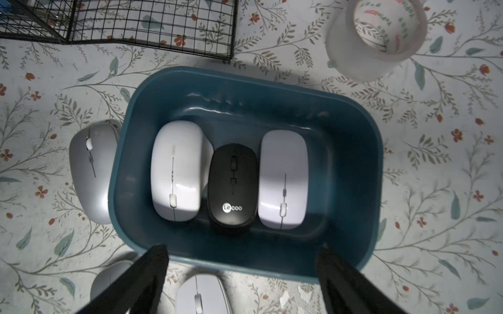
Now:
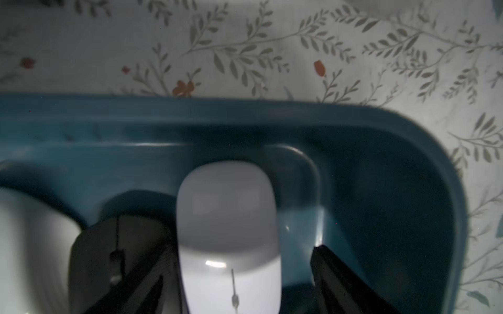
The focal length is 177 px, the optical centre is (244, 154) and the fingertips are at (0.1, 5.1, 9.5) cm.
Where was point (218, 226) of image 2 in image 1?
[280, 155]
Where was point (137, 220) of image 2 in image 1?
[243, 147]
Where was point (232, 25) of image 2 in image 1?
[292, 78]
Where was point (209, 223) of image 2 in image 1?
[277, 154]
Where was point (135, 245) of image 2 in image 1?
[242, 155]
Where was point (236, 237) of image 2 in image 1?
[288, 161]
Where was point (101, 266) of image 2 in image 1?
[227, 160]
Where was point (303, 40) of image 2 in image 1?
[322, 87]
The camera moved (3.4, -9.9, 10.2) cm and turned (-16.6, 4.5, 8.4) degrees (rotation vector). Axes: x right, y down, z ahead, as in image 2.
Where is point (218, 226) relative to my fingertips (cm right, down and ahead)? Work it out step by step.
Match in image 1: (280, 155)
Lens distortion: small
Corrected for the turn = (280, 155) rotated by (16.6, -4.5, -8.4) degrees = (263, 98)
Disparity in y = 98 - 226 = -128 px
Pixels from centre = 98 - 154 = -56 px
Depth = (focal length * move down - pixels from centre * move ahead) / disparity = (177 * (-9.9) - (-56) * 10.2) / (-128) = (-1752.3 - (-571.2)) / (-128) = -1181.1 / (-128) = 9.2 cm
Right of the camera: about -1.4 cm
Down from the camera: about 3.5 cm
Offset = (right, down, depth) - fingertips = (-1.4, 3.5, 9.2) - (0.1, 5.1, 9.5) = (-1.5, -1.6, -0.3) cm
Between the fingers? maybe
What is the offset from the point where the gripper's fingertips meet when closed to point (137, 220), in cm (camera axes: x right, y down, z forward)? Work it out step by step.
Match in image 1: (243, 147)
Lens distortion: small
Corrected for the turn = (243, 147) rotated by (16.6, -4.5, -8.4) degrees = (224, 95)
Disparity in y = 95 - 220 = -125 px
Pixels from centre = 95 - 154 = -59 px
Depth = (focal length * move down - pixels from centre * move ahead) / disparity = (177 * (-9.9) - (-59) * 10.2) / (-125) = (-1752.3 - (-601.8)) / (-125) = -1150.5 / (-125) = 9.2 cm
Right of the camera = (x - centre x) * depth / focal length = (137 - 244) * 9.2 / 177 = -5.6 cm
Down from the camera = (y - centre y) * depth / focal length = (220 - 154) * 9.2 / 177 = 3.4 cm
Offset = (right, down, depth) - fingertips = (-5.6, 3.4, 9.2) - (0.1, 5.1, 9.5) = (-5.7, -1.7, -0.3) cm
Between the fingers? no
